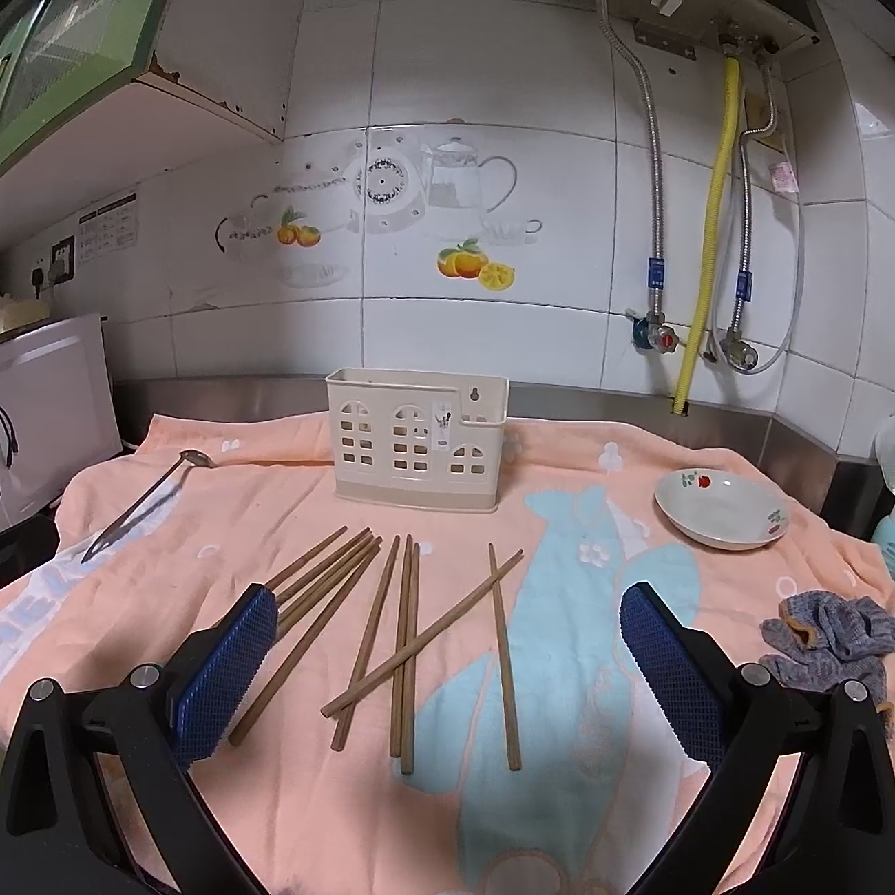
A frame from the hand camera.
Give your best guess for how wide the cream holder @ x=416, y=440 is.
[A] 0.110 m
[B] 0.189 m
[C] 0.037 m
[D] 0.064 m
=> B
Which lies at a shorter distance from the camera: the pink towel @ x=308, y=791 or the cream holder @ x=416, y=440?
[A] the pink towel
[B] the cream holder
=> A
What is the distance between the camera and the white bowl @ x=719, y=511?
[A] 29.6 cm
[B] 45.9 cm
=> B
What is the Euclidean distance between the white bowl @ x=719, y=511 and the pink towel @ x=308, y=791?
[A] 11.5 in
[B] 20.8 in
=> B
